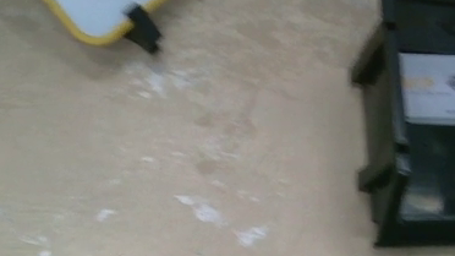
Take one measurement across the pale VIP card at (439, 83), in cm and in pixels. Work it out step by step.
Actual size: about 6.1 cm
Edges: (439, 55), (439, 124)
Size in pixels = 124 - 55 = 69 px
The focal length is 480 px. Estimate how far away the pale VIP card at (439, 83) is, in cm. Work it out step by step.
Distance from the camera = focal length * actual size / size in pixels = 480 * 6.1 / 69 = 42.4 cm
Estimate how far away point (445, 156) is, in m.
0.390
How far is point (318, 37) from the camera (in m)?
0.407
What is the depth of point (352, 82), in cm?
39.2
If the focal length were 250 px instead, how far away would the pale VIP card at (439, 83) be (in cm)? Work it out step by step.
Distance from the camera = focal length * actual size / size in pixels = 250 * 6.1 / 69 = 22.1 cm
